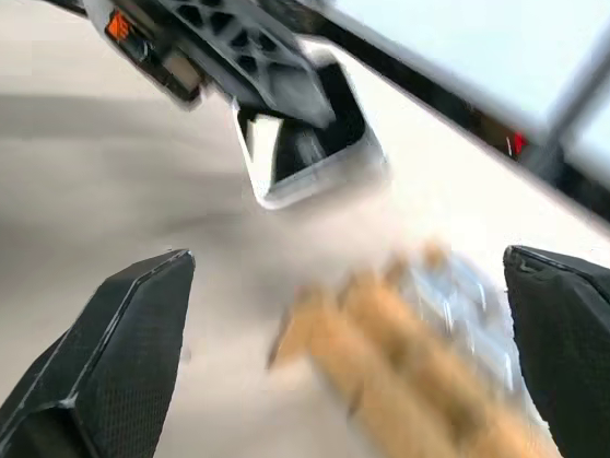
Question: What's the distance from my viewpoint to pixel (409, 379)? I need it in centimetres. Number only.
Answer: 22.2

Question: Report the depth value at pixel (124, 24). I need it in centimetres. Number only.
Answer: 14.7

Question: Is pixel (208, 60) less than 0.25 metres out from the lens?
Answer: yes

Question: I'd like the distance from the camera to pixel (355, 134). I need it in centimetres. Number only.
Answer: 12.9

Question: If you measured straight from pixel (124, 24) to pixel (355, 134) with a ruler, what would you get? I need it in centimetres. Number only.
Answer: 8.9

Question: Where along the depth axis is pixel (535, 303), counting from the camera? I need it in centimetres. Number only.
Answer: 8.4

